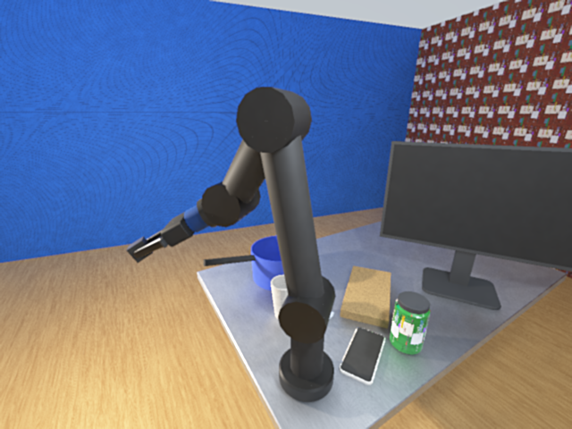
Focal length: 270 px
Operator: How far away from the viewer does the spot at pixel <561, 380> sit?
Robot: 1572 millimetres
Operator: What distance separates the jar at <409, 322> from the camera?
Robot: 642 millimetres
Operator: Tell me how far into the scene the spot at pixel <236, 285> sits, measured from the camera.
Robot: 949 millimetres
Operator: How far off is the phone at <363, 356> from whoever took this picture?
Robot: 663 millimetres
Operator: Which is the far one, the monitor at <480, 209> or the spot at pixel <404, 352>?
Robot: the monitor at <480, 209>
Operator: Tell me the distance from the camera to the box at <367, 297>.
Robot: 844 millimetres
